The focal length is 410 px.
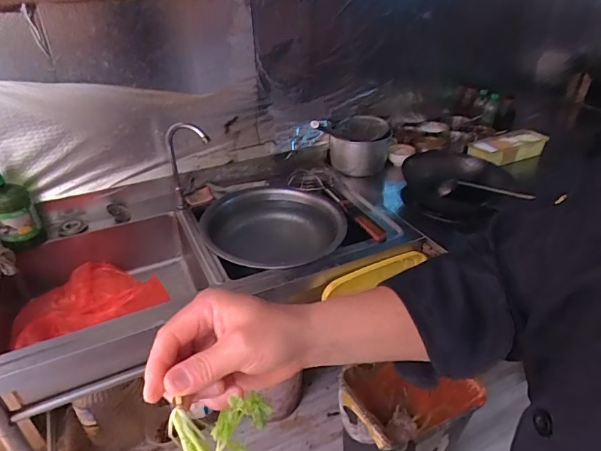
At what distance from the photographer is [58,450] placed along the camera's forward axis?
137.4 centimetres

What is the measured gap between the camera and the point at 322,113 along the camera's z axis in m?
1.625

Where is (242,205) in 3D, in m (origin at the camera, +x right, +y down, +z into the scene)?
(-0.203, -0.071, 1.417)

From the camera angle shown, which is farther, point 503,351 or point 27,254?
point 27,254

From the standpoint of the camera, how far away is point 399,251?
1204 mm

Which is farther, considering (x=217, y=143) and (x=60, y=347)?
(x=217, y=143)

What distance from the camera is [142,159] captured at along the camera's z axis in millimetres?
1277

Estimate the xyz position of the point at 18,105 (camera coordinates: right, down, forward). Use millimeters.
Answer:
(-750, -320, 1043)

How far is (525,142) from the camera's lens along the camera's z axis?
5.742ft

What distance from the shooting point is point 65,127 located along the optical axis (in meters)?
1.121

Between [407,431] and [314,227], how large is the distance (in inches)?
27.21

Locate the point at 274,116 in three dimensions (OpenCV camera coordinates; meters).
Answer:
(-0.098, -0.398, 1.494)

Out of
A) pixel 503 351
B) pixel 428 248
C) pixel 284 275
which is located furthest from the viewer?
pixel 428 248

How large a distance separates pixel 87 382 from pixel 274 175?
2.933 feet

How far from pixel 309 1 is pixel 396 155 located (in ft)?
2.205

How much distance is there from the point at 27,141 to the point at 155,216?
0.407m

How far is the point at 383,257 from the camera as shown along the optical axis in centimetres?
118.6

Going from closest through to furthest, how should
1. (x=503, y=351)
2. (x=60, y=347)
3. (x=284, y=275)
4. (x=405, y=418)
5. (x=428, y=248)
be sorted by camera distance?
(x=503, y=351) → (x=60, y=347) → (x=284, y=275) → (x=428, y=248) → (x=405, y=418)

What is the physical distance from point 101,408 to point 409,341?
1200mm

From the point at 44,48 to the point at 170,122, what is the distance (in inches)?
15.21

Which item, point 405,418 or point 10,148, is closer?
point 10,148

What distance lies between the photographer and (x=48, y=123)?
1098 mm

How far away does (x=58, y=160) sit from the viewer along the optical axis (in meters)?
1.152
